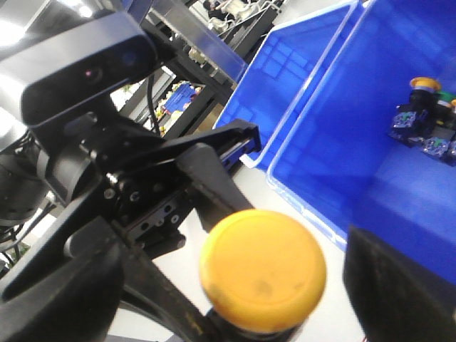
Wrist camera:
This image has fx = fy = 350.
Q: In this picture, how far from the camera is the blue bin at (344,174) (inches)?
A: 21.7
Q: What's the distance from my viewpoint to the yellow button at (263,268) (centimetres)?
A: 10.2
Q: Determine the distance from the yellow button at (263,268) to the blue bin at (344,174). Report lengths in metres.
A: 0.482
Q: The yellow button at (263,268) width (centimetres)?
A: 3.7
